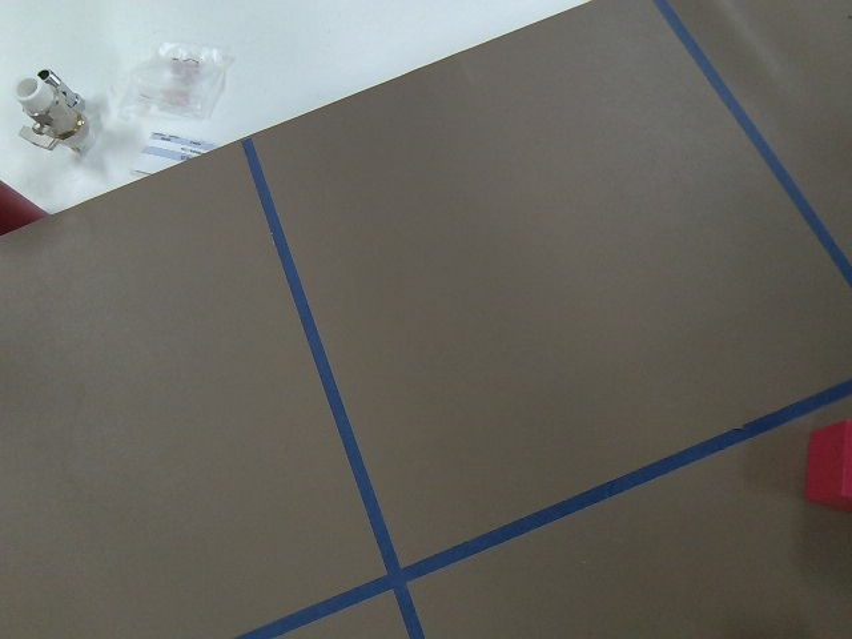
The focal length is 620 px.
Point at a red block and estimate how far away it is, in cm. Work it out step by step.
Location: (830, 451)
Opposite edges: (828, 426), (828, 505)
Size in pixels = 505 - 426 = 79 px
Real size ≈ 5.2 cm
Distance = focal length · real size / size in pixels = 620 · 5.2 / 79 = 40.8 cm
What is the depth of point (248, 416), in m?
0.488
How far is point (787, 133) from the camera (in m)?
0.512
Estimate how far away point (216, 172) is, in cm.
56.0
